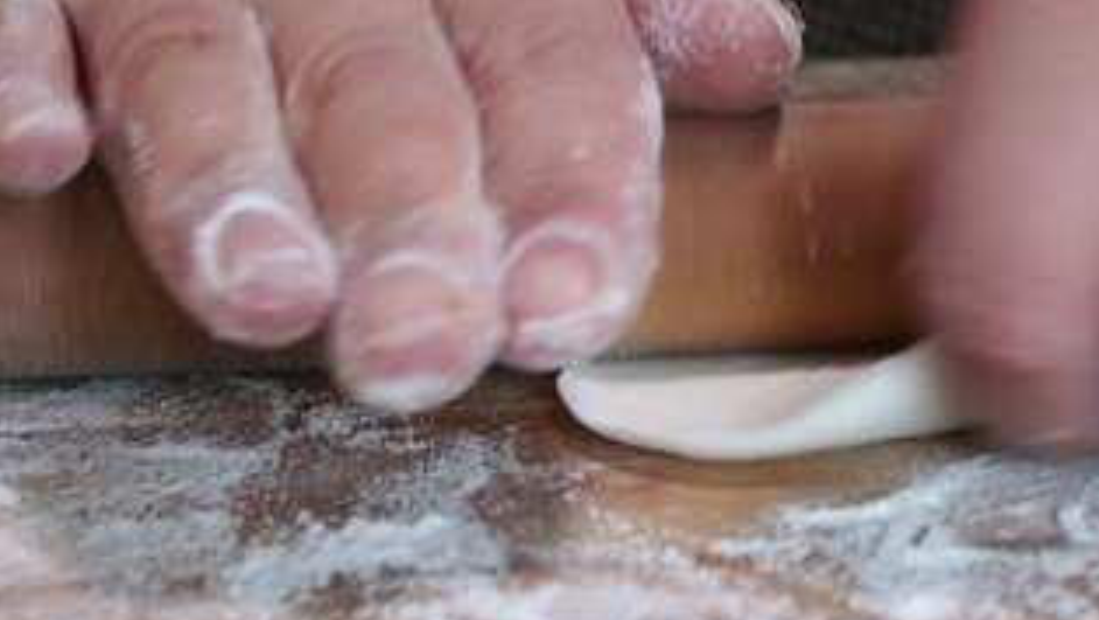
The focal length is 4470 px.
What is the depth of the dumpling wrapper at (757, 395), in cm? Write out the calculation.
Edges: (571, 415), (947, 395)
Real size ≈ 4.4 cm
Apparent size = √((947 − 571)² + (415 − 395)²) = 377 px
Distance = focal length × real size ÷ apparent size = 4470 × 4.4 ÷ 377 = 52.2 cm
